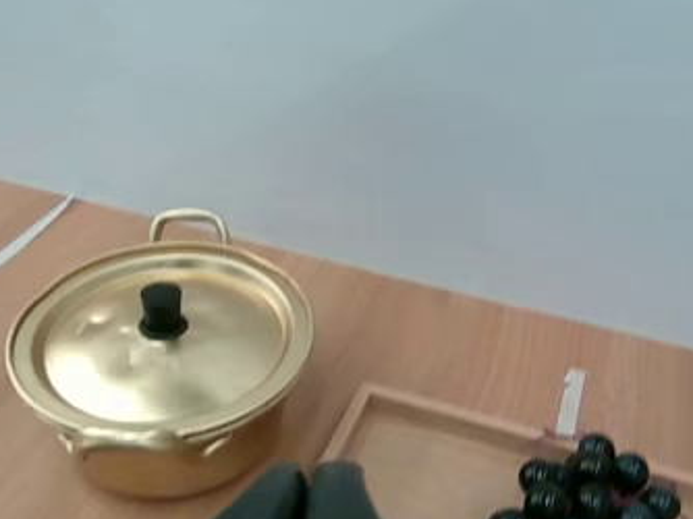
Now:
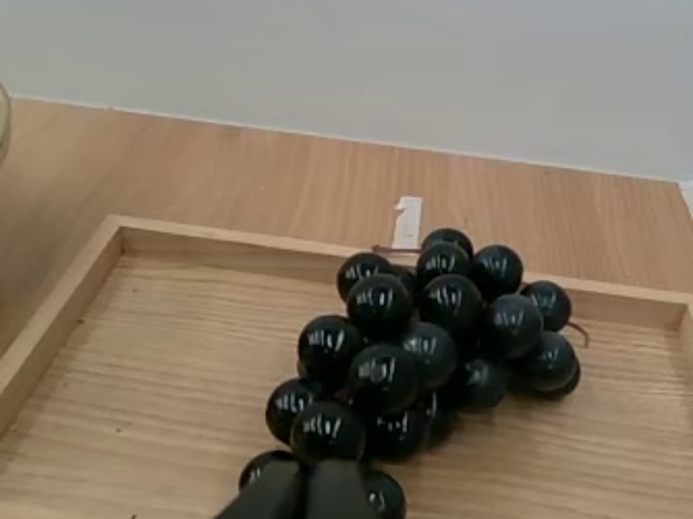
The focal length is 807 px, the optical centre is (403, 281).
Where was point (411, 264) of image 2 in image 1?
[570, 450]
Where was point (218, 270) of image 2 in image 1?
[433, 430]
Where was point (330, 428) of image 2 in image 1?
out of view
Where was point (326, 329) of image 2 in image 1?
[509, 518]
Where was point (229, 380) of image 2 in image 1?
out of view
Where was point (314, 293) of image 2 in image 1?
[497, 458]
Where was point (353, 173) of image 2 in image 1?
[534, 343]
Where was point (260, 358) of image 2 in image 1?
[459, 507]
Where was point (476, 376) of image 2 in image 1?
out of view
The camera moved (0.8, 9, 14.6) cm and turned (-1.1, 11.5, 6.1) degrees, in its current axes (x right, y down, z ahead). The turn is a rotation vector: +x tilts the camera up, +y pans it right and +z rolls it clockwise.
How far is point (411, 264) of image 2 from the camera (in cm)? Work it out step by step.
Same point in image 1: (570, 450)
Lens distortion: small
Corrected for the turn = (570, 450) rotated by (1.1, -11.5, -6.1) degrees = (421, 421)
Parallax in y = 421 − 264 = 157 px
Pixels from centre = 421 − 281 = 140 px
Depth = (focal length × move down − pixels from centre × move ahead) ÷ parallax = (807 × 9 − 140 × 14.6) ÷ 157 = (7263 − 2044) ÷ 157 = 5219 ÷ 157 = 33.2 cm
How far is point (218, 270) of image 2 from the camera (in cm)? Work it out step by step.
Same point in image 1: (433, 430)
Lens distortion: small
Corrected for the turn = (433, 430) rotated by (1.1, -11.5, -6.1) degrees = (285, 420)
Parallax in y = 420 − 270 = 150 px
Pixels from centre = 420 − 281 = 139 px
Depth = (focal length × move down − pixels from centre × move ahead) ÷ parallax = (807 × 9 − 139 × 14.6) ÷ 150 = (7263 − 2029.4) ÷ 150 = 5233.6 ÷ 150 = 34.9 cm
